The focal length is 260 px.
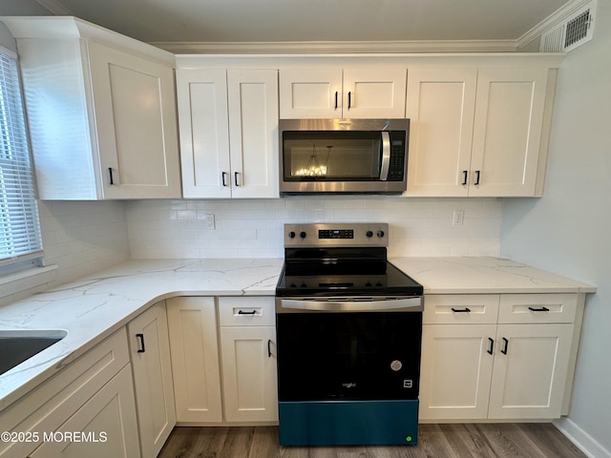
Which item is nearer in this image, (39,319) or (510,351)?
(39,319)

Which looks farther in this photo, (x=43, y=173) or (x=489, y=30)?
(x=489, y=30)

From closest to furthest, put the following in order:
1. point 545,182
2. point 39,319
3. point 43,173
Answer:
point 39,319
point 43,173
point 545,182

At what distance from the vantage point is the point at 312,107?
165cm

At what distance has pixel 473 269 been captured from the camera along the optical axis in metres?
1.77

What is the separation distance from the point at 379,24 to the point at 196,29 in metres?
1.20

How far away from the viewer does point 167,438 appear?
1.55 metres

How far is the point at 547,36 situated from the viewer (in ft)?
5.49

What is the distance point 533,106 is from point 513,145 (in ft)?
0.83

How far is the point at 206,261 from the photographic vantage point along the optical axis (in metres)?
2.00

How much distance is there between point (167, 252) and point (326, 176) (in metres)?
1.42

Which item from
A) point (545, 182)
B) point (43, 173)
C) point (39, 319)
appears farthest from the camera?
point (545, 182)

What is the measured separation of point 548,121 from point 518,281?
1.05 m

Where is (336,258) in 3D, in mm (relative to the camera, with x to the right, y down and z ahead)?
(234, 219, 1964)

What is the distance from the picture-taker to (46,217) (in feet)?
4.70

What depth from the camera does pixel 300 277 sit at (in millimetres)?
1625

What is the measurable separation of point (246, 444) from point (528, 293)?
183 cm

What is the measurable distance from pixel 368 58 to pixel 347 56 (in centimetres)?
13

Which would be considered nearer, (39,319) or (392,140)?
(39,319)

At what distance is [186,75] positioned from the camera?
1629 mm

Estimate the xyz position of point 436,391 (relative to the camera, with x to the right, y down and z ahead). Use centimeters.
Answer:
(78, 97, 156)

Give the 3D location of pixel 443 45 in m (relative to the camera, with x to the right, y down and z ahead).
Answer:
(1.00, -1.34, 1.90)

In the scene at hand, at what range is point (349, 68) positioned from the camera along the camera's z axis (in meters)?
1.62
